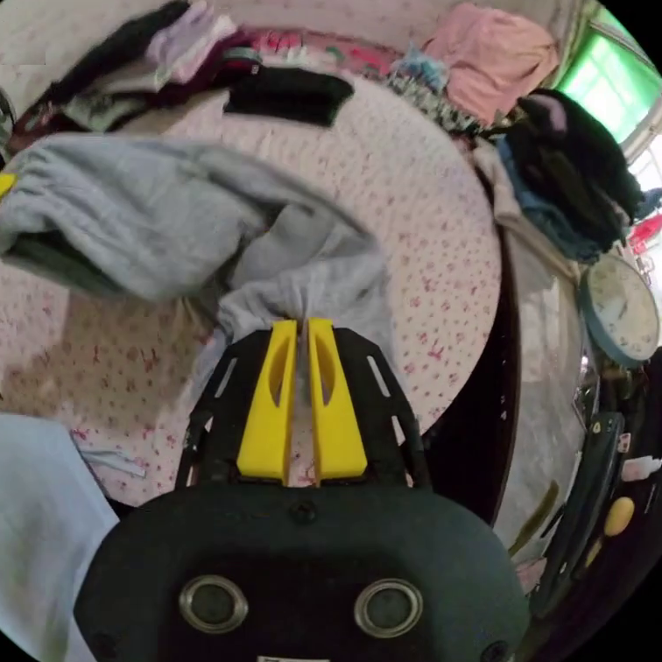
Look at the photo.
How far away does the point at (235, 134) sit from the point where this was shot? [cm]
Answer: 40.5 cm.
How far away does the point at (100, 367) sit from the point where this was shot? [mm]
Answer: 244 mm.
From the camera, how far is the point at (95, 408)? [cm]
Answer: 23.0 cm.
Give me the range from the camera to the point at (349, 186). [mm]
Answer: 420 mm.
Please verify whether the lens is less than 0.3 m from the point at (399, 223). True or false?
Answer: False.
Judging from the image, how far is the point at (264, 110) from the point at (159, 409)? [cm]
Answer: 65.4 cm.
